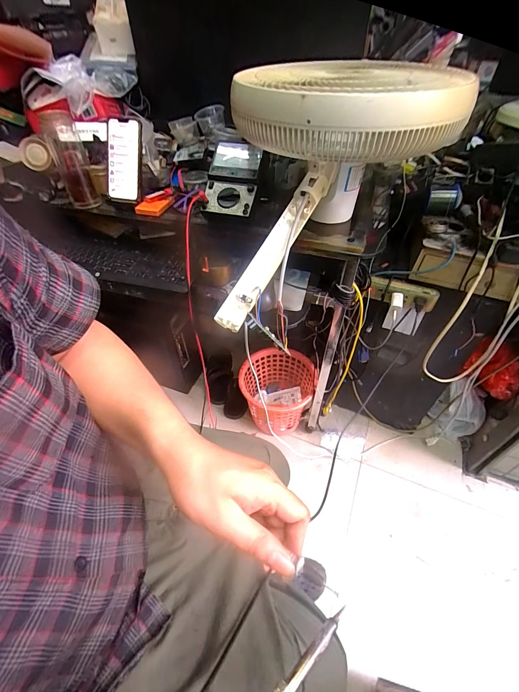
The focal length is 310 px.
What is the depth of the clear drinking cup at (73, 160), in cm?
67.3
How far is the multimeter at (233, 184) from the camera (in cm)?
62.3
